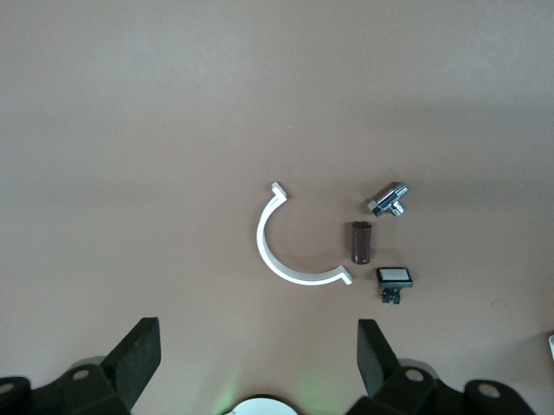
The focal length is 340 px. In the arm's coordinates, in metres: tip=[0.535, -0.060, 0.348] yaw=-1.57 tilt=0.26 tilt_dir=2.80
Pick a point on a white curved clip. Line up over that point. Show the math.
White curved clip: at (297, 277)
Going straight down, the gripper lands at: (292, 175)
Offset right in the picture ≈ 0.007 m
Offset up in the picture ≈ -0.166 m
Picture right, in the arm's axes = (cos(yaw), sin(yaw)) = (cos(-1.57), sin(-1.57)) = (0.001, -1.000)
Picture up, in the arm's axes = (-sin(yaw), cos(yaw)) = (1.000, 0.001)
Move = offset right · picture right + offset up · picture up = 0.007 · (0.001, -1.000) + (-0.166) · (1.000, 0.001) = (-0.166, -0.007) m
Goal = tip + move = (0.535, -0.060) + (-0.166, -0.007) = (0.369, -0.067) m
Distance to move = √((-0.166)² + (-0.007)²) = 0.166 m
Lined up to begin with (within 0.02 m)? 0.166 ≥ 0.02, so no
